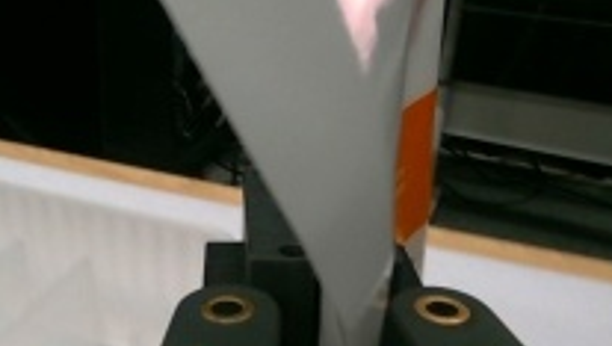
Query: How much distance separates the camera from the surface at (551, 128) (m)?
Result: 1.668 m.
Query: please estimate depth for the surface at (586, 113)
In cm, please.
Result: 162.7 cm.
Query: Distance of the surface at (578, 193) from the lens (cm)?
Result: 203.4 cm.
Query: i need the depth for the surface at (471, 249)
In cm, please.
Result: 48.9 cm.
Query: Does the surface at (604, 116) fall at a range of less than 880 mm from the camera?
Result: No.
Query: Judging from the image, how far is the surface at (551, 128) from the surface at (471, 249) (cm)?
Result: 128.5 cm.
